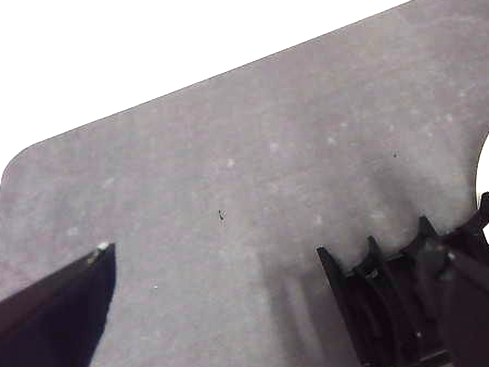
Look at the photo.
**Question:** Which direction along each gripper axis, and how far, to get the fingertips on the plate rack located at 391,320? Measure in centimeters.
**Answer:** 12 cm right, 24 cm down, 27 cm forward

